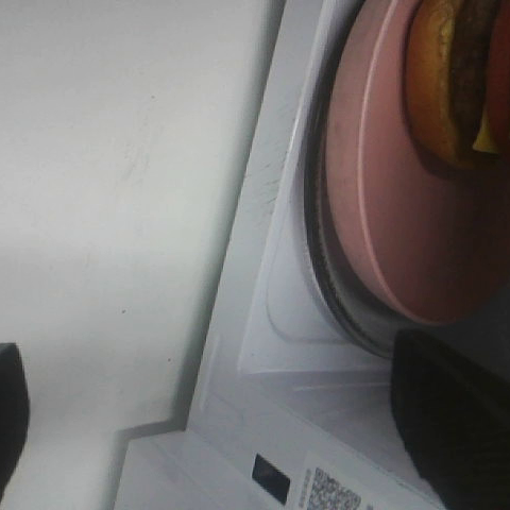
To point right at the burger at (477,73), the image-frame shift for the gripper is up.
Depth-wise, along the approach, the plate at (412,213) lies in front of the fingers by 7 in.
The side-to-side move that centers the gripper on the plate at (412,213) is 5 in right.
